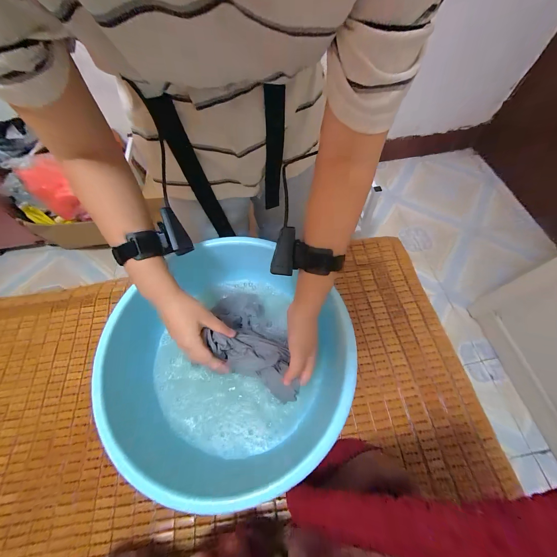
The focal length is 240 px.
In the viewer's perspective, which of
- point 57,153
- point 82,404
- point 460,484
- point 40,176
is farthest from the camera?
point 40,176

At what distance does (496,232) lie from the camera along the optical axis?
1.08 metres

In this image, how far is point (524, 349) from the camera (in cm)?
83.1

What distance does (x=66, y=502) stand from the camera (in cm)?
39.0

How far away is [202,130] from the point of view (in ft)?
1.11

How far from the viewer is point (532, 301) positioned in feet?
2.75

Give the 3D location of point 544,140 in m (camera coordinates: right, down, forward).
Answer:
(1.095, -0.570, 0.982)

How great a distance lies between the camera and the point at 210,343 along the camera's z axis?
35.2 centimetres

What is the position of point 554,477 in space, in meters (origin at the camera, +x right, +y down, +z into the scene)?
(0.870, 0.628, 0.752)

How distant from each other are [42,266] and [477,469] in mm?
1602

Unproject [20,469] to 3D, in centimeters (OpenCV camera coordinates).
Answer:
(-44.5, 32.9, 41.0)

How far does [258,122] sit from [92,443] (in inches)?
24.06

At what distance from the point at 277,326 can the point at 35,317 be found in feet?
1.78

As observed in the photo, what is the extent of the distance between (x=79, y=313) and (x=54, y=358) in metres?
0.10

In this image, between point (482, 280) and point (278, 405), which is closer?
point (278, 405)

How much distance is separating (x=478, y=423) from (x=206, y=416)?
1.557 feet

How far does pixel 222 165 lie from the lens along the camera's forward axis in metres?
0.39

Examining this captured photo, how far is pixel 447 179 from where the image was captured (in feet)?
4.06

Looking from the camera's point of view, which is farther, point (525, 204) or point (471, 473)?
point (525, 204)

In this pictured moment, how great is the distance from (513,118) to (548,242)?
59.4cm

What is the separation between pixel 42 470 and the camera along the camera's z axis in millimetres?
409

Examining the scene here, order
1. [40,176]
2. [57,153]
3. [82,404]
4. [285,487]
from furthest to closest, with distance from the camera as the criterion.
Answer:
[40,176], [82,404], [285,487], [57,153]

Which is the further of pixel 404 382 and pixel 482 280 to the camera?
pixel 482 280
